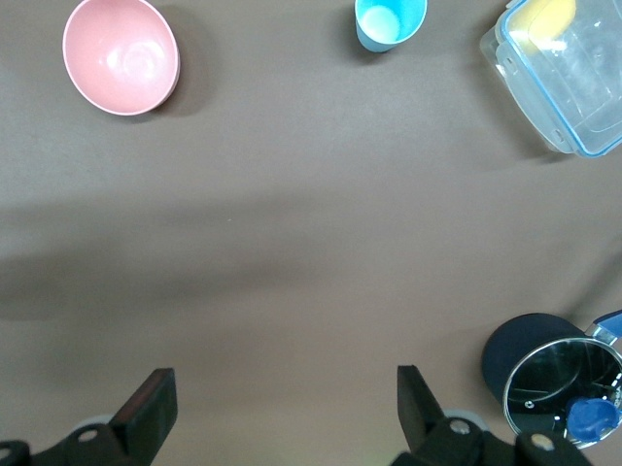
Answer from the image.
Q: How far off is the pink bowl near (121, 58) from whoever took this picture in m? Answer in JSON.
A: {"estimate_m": 0.483}
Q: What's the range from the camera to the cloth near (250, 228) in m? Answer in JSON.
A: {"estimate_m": null}
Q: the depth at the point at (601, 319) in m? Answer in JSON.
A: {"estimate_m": 0.500}
